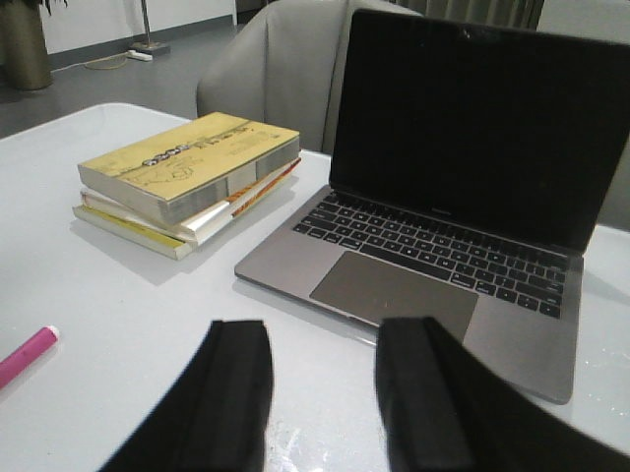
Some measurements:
Say the depth of the point at x=505, y=165. Use a full sentence. Answer: The distance between the lens and the point at x=505, y=165 is 517 mm.
Which of the point at x=113, y=391 or the point at x=563, y=220 is the shorter distance from the camera? Use a full sentence. Answer: Looking at the point at x=113, y=391 and the point at x=563, y=220, what sits nearer the lens is the point at x=113, y=391.
What is the distance between the camera and the point at x=428, y=305? Use a full sentence. Answer: From where the picture was taken, the point at x=428, y=305 is about 437 mm away.
Can you see whether the point at x=328, y=322 or the point at x=505, y=223 is farther from the camera? Use a full sentence. Answer: Of the pair the point at x=328, y=322 and the point at x=505, y=223, the one farther out is the point at x=505, y=223.
Tell me if the point at x=445, y=175 is beyond 1000 mm from the camera. (yes/no) Answer: no
distance from the point at x=563, y=220 to the point at x=328, y=322? Use a full sentence. Answer: Going straight from the point at x=563, y=220 to the point at x=328, y=322 covers 276 mm.
Let me check the distance from the point at x=428, y=305 to the point at x=505, y=223. Use a full sentence. Answer: The 3D distance between the point at x=428, y=305 and the point at x=505, y=223 comes to 165 mm.
